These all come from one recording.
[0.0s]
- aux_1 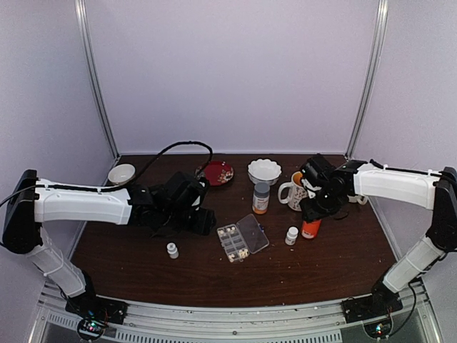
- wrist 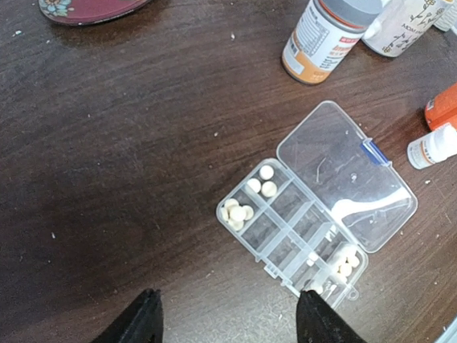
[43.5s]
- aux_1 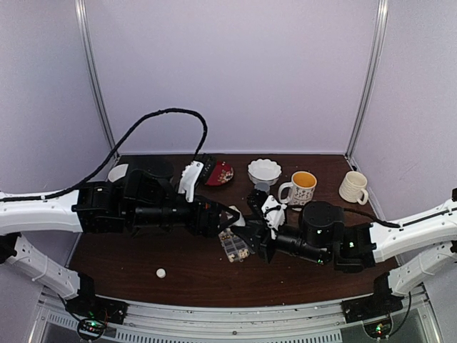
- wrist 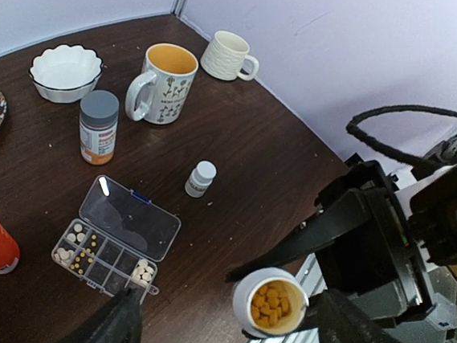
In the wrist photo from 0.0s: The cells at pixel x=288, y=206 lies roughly 13.5 cm from the fingertips.
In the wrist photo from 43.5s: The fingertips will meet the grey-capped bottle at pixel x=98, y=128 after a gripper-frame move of 16.7 cm to the left, 0.0 cm up and 24.1 cm forward.
